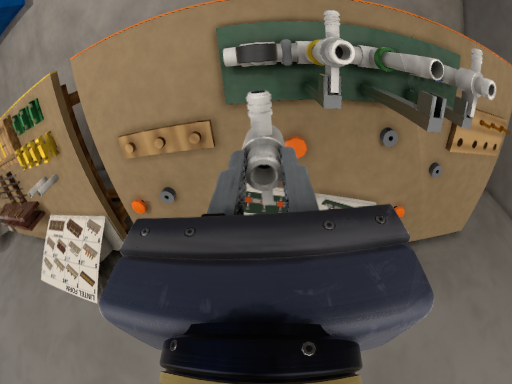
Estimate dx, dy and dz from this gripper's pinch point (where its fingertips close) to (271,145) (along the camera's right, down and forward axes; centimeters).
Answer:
(0.6, -1.1, -0.2)

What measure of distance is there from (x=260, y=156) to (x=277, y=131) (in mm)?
50

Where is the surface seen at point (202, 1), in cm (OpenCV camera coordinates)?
(-28.4, -101.2, 77.1)

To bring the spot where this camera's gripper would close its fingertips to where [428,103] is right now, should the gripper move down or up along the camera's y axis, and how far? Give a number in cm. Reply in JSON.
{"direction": "up", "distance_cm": 7.2}

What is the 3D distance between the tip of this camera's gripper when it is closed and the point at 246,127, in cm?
27.9

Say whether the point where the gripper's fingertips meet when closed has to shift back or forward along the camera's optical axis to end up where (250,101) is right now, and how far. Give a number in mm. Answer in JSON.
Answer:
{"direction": "back", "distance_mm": 19}

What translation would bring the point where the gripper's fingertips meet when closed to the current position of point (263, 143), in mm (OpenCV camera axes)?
(0, -12, -3)

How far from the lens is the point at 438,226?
584 millimetres

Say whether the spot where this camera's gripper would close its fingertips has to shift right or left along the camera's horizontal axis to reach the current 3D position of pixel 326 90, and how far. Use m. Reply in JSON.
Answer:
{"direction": "right", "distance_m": 0.079}

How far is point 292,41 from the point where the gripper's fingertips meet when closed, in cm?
27.7

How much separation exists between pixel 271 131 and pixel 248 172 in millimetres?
41

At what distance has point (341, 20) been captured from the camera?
0.274 meters

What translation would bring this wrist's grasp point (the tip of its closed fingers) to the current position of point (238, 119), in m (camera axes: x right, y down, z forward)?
(-0.041, -0.121, 0.246)

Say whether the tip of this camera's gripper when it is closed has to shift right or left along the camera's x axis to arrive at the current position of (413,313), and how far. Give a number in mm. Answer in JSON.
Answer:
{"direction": "right", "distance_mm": 38}

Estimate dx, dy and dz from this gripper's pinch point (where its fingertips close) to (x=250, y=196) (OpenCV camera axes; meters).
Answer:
(-0.019, 0.035, 0.322)

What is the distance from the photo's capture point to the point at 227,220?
3.07 inches

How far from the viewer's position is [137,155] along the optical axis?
1.470 feet

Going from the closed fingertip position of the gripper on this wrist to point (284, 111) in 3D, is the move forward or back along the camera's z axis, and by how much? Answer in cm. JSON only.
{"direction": "forward", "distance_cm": 23.2}

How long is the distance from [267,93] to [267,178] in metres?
0.064

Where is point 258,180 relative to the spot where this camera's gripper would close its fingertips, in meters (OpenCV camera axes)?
(-0.004, 0.016, -0.006)
